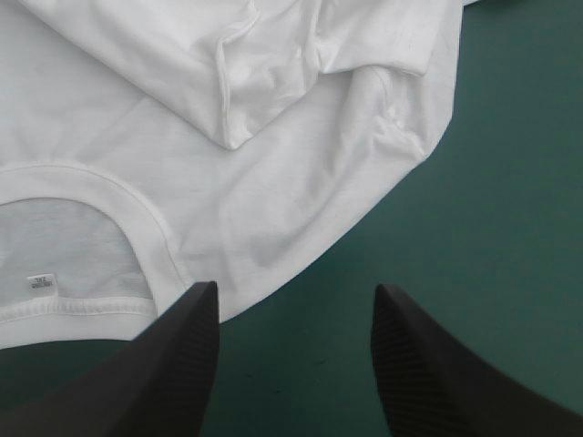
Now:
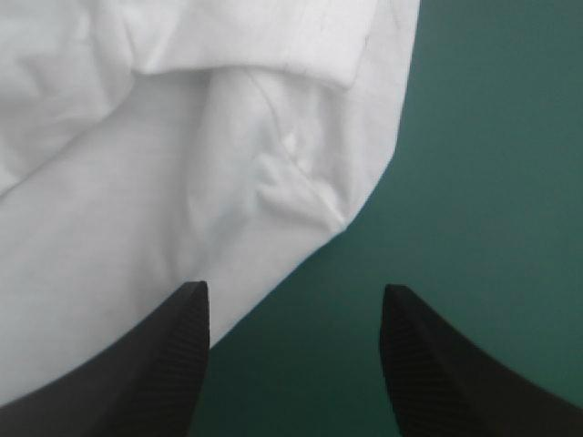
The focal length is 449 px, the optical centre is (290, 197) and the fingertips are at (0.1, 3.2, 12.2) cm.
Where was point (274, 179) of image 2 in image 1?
[383, 130]
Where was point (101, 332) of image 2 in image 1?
[293, 209]
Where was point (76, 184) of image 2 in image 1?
[280, 137]
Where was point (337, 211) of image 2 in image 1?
[420, 148]
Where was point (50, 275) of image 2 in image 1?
[265, 182]
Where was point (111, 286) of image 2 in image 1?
[297, 188]
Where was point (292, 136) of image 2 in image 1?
[393, 108]
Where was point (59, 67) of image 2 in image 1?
[286, 71]
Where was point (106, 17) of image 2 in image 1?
[308, 47]
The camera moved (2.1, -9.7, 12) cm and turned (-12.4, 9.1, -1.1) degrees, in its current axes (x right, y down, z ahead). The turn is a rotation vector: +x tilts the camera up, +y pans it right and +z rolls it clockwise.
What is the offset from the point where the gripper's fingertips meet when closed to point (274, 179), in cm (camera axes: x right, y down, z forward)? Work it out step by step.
Match in image 1: (383, 130)
Lens distortion: small
Without the rotation = (383, 130) rotated by (12.4, -9.1, 1.1) degrees = (316, 29)
Parallax in y = 29 − 179 = -150 px
Pixels from centre = 29 − 197 = -168 px
Depth = (focal length × move down − pixels from centre × move ahead) / parallax = (449 × (-9.7) − (-168) × 12) / (-150) = (-4355.3 − (-2016)) / (-150) = -2339.3 / (-150) = 15.6 cm
Right of the camera = (x − centre x) × depth / focal length = (274 − 290) × 15.6 / 449 = -0.6 cm
Down from the camera = (y − centre y) × depth / focal length = (179 − 197) × 15.6 / 449 = -0.6 cm
From the fingertips = (right, down, depth) − fingertips = (-0.6, -0.6, 15.6) − (0.1, 3.2, 12.2) = (-0.7, -3.8, 3.4) cm
Between the fingers? no
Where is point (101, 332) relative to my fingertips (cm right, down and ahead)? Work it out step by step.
Match in image 1: (293, 209)
Lens distortion: small
Without the rotation = (293, 209) rotated by (12.4, -9.1, 1.1) degrees = (221, 109)
Parallax in y = 109 − 332 = -223 px
Pixels from centre = 109 − 197 = -88 px
Depth = (focal length × move down − pixels from centre × move ahead) / parallax = (449 × (-9.7) − (-88) × 12) / (-223) = (-4355.3 − (-1056)) / (-223) = -3299.3 / (-223) = 14.8 cm
Right of the camera = (x − centre x) × depth / focal length = (101 − 290) × 14.8 / 449 = -6.2 cm
Down from the camera = (y − centre y) × depth / focal length = (332 − 197) × 14.8 / 449 = 4.4 cm
From the fingertips = (right, down, depth) − fingertips = (-6.2, 4.4, 14.8) − (0.1, 3.2, 12.2) = (-6.3, 1.2, 2.6) cm
Between the fingers? no
